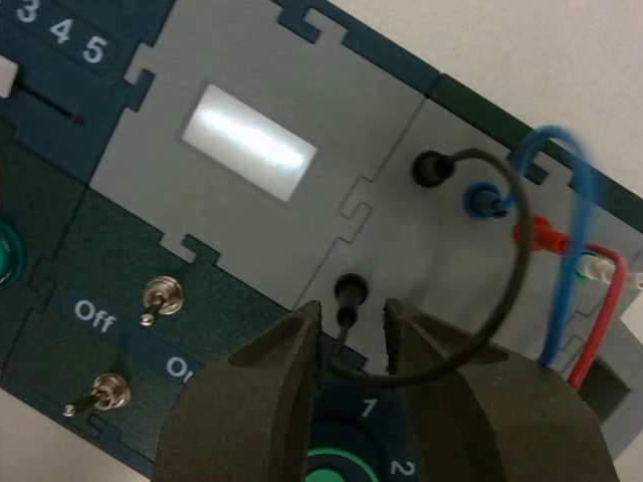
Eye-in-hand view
<question>If you stretched a string from the spot at pixel x=612, y=402 straight to the spot at pixel x=21, y=390, how long would it be (metres)? Just the number.</question>
<answer>0.257</answer>
<question>How far from the camera would you say the spot at pixel x=265, y=247 is (metres)? Just the number.</question>
<answer>0.173</answer>
<question>How far off is the spot at pixel x=270, y=107 from whoever took this picture (metres)? Just the number.</question>
<answer>0.163</answer>
<question>How far is the spot at pixel x=61, y=264 from me, looking through this camera (metres)? Just the number.</question>
<answer>0.184</answer>
